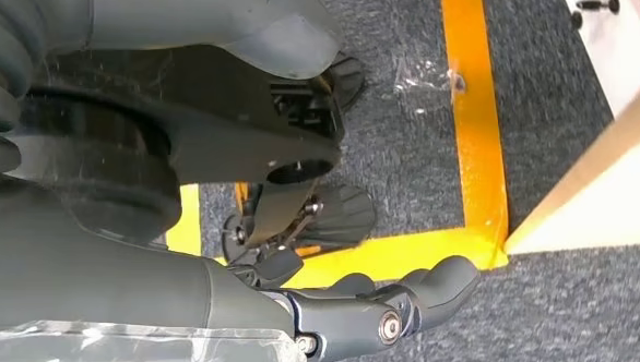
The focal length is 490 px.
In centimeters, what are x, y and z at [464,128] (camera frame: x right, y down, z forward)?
(22.1, -8.1, 73.3)

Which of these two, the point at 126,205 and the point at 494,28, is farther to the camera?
the point at 494,28

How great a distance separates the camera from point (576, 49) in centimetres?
70.3

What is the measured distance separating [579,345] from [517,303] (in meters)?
0.093

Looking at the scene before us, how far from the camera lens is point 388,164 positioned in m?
0.760

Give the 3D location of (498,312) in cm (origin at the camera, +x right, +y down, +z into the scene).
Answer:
(25.0, 18.4, 66.5)

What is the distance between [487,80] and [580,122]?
148mm

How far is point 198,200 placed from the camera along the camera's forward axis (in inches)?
34.53

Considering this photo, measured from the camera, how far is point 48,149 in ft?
0.585

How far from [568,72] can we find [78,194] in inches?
27.92

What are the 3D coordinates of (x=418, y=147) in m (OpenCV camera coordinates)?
(0.154, -0.051, 0.749)

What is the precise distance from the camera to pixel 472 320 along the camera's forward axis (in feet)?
2.214

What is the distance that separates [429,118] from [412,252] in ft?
0.687

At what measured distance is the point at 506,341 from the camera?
655 millimetres

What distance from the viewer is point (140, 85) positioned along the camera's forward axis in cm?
20.9

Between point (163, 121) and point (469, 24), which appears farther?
point (469, 24)

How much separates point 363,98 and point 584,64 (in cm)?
33.5

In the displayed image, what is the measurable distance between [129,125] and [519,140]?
622 mm

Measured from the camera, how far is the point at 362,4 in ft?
2.714

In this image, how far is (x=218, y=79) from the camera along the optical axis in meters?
0.248

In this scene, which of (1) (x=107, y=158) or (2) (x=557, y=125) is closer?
(1) (x=107, y=158)
